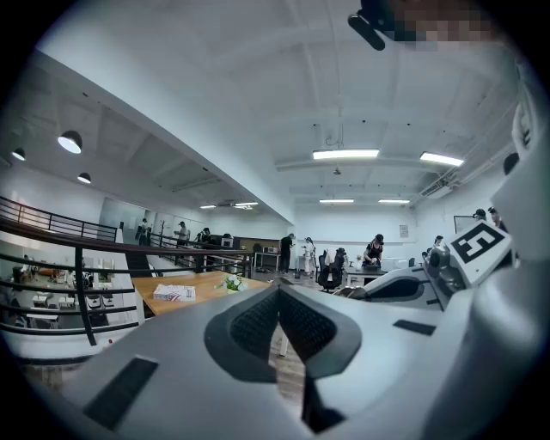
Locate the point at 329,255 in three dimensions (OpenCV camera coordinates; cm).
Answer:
(104.0, 67.9, 229.7)

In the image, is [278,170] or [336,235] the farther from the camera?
[336,235]

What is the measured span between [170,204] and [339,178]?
7221mm

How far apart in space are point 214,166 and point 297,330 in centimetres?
192.6

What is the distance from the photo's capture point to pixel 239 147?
2053 millimetres

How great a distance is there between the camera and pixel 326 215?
530.1 centimetres

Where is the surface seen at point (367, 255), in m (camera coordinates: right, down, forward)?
(2.084, 0.806, 2.496)

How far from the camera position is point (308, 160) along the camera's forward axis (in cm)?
326.8

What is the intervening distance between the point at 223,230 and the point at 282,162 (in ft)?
13.420

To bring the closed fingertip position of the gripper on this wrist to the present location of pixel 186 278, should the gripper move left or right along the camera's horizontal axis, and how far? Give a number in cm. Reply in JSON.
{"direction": "left", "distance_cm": 79.3}

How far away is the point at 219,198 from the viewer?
578.1 cm

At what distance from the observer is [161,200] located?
4793mm

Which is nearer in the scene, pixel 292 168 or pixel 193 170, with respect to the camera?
pixel 292 168

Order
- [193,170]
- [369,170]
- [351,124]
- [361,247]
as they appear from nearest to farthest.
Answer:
[351,124], [369,170], [193,170], [361,247]

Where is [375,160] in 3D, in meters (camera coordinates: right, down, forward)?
(2.548, -1.503, 2.600)

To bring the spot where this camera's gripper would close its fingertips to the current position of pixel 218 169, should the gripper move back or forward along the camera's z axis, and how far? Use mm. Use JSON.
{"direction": "forward", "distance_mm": 1579}

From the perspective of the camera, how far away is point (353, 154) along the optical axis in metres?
1.929

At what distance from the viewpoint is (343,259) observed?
91.10 inches

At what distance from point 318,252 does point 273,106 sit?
197.39 inches

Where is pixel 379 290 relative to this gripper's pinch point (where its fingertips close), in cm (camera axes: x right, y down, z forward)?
(12.7, 3.8, 1.8)

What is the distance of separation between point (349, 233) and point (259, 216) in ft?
12.870

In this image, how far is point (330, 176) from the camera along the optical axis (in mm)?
3787

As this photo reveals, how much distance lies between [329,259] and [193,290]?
2.249 meters

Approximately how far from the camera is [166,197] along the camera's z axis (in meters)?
5.008

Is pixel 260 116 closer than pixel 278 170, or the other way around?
pixel 260 116

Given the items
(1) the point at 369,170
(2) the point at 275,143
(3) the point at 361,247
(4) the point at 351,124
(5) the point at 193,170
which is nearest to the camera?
(4) the point at 351,124

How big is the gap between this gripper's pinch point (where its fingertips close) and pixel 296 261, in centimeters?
544.0
